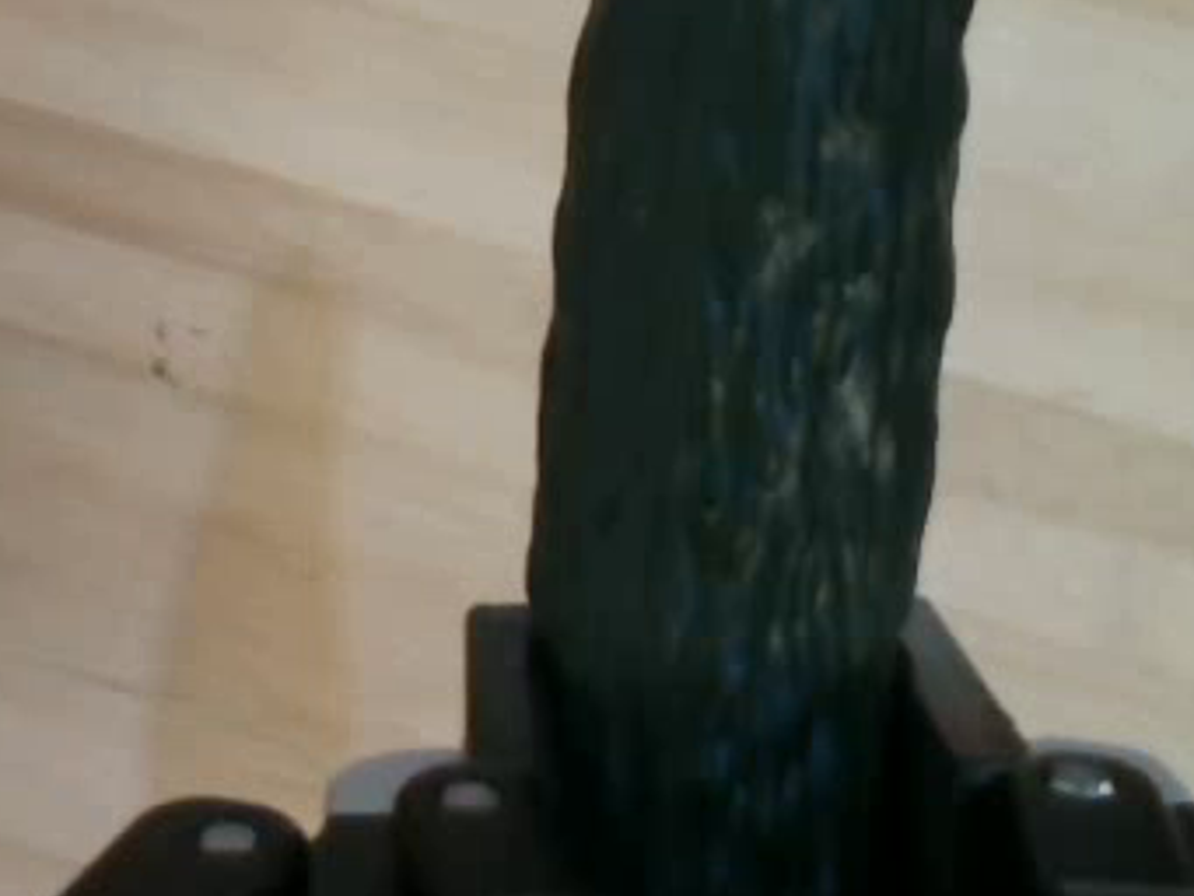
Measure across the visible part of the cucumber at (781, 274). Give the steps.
Physical size ≈ 3.0 cm
Edges: (556, 252), (953, 291)
Apparent size = √((953 - 556)² + (291 - 252)²) = 399 px
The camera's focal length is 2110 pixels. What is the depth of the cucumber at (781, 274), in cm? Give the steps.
Distance = focal length × physical size / apparent size = 2110 × 3.0 / 399 = 15.9 cm
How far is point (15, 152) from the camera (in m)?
0.443
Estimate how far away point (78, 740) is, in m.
0.392
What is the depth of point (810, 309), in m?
0.154
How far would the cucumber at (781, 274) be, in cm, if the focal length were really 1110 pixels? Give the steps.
Distance = focal length × physical size / apparent size = 1110 × 3.0 / 399 = 8.3 cm
